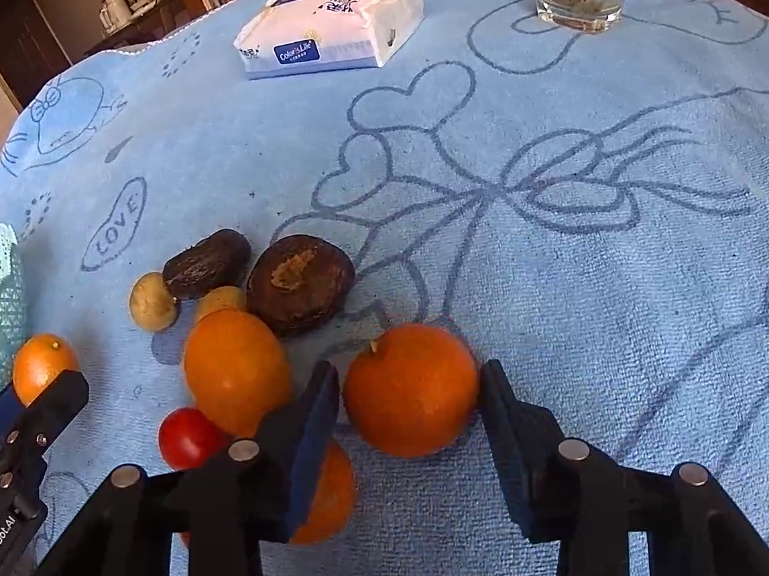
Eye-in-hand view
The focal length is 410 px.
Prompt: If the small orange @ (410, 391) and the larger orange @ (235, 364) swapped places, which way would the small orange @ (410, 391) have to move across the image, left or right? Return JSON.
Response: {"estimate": "left"}

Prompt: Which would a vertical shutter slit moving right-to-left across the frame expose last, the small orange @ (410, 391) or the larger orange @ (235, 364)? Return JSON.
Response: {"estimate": "the larger orange"}

